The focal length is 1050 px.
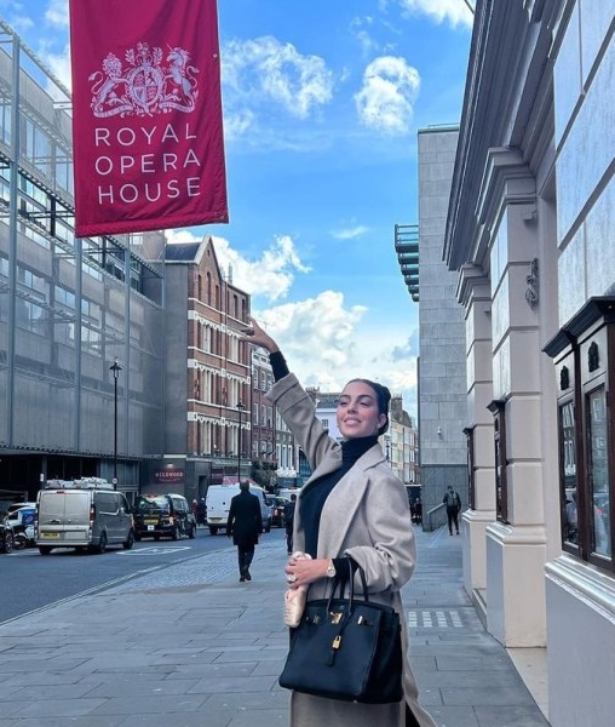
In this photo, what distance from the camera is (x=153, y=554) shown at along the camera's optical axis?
91.3 ft

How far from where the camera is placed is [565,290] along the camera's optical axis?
5.69 metres

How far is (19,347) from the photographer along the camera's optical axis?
141ft

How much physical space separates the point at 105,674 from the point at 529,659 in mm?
3410

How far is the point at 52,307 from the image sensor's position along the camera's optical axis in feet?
151

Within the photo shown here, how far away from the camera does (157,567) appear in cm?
2198

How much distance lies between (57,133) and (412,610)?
39456 mm

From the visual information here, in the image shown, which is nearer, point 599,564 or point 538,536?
point 599,564

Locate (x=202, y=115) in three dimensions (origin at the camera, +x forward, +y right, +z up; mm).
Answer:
(8622, -854, 2018)

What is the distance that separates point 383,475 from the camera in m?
3.53

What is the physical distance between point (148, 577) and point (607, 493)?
50.7 feet

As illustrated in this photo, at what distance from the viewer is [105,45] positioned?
853cm

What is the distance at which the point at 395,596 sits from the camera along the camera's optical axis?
11.6ft

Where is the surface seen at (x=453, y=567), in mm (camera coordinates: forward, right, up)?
(19494, 2710, -3789)

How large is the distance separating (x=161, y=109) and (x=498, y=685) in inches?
201

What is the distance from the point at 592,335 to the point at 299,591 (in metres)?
2.10

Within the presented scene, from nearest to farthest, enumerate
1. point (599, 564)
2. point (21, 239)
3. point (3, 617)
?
point (599, 564) → point (3, 617) → point (21, 239)

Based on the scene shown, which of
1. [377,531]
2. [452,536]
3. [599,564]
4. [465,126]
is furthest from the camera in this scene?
[452,536]

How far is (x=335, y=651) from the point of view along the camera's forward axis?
3.23m

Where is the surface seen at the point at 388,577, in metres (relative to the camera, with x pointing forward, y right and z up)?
(3.32, 0.26, -0.68)

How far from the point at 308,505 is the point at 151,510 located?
34004 mm

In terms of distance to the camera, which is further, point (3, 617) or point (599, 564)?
point (3, 617)

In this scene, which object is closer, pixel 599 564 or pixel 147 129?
pixel 599 564
